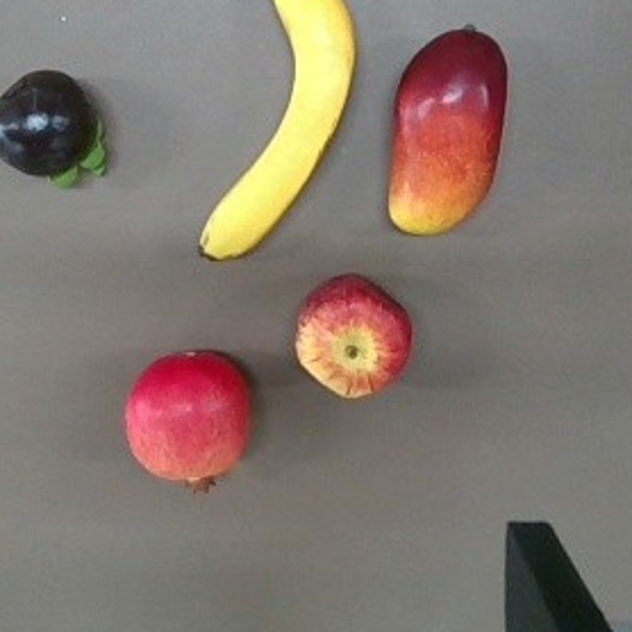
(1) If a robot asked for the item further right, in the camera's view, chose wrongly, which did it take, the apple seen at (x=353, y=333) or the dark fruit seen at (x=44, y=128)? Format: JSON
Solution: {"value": "the dark fruit"}
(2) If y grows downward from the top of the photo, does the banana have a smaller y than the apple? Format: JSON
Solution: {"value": "yes"}
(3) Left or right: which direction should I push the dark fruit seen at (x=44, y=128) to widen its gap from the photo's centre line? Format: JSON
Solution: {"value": "left"}
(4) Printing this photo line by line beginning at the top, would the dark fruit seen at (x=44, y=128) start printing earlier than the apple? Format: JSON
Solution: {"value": "yes"}
